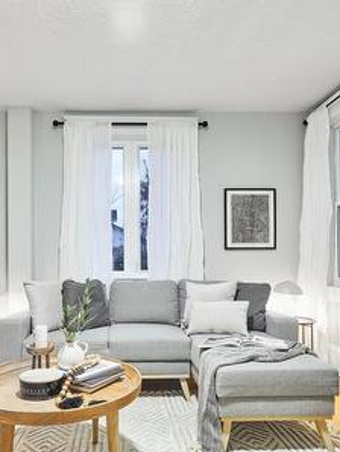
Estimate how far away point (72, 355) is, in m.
2.211
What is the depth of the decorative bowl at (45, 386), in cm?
188.8
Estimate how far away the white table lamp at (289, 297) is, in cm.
388.0
